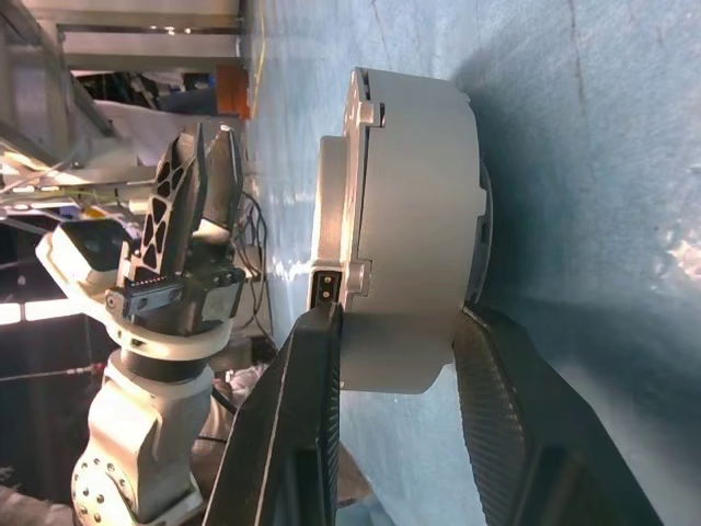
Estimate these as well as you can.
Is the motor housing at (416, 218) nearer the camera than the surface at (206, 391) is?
yes
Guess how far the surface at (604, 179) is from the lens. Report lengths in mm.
82 millimetres
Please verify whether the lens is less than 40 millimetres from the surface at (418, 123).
no
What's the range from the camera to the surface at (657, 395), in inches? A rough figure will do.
3 inches
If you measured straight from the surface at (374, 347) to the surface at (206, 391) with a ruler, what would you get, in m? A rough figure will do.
0.18 metres
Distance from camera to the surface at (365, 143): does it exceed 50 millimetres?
yes
